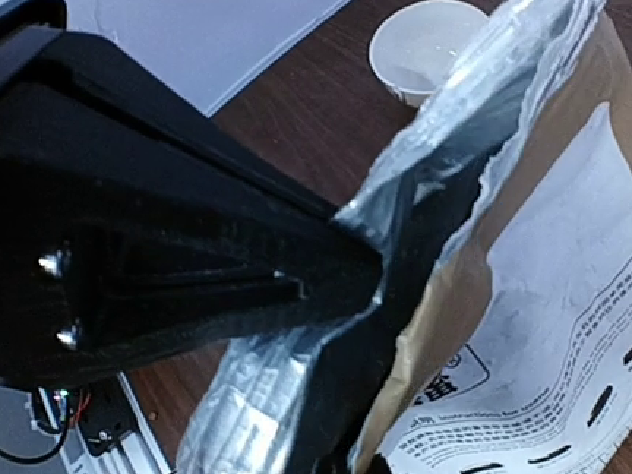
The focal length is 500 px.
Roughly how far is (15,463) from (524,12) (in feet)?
2.16

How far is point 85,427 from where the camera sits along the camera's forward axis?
465 millimetres

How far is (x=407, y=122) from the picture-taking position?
18.25 inches

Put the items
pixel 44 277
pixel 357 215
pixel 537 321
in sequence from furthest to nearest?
pixel 537 321, pixel 357 215, pixel 44 277

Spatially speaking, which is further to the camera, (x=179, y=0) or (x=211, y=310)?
(x=179, y=0)

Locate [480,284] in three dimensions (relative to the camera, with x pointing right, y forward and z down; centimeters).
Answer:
(3.5, 10.3, 1.0)

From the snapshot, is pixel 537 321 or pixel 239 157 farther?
pixel 537 321

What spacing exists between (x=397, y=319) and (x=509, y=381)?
0.189ft

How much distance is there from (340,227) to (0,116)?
65 millimetres

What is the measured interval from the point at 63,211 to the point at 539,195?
10.0 centimetres

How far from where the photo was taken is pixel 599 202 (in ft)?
0.39

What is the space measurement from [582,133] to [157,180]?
0.315 feet

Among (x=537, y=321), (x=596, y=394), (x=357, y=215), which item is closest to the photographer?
(x=357, y=215)

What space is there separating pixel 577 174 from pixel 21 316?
0.13 metres

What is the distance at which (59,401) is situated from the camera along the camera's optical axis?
1.647ft

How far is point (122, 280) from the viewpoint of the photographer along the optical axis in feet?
0.35

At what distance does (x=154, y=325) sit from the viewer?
100 millimetres

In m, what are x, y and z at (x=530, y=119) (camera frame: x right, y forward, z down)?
(0.041, 0.086, -0.022)

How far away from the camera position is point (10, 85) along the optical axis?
7.1cm

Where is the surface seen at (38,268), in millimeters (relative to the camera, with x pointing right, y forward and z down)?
(-46, 74, 6)

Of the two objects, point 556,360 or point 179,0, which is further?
point 179,0

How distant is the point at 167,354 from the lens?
10.3 centimetres

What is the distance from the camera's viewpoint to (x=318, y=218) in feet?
0.32
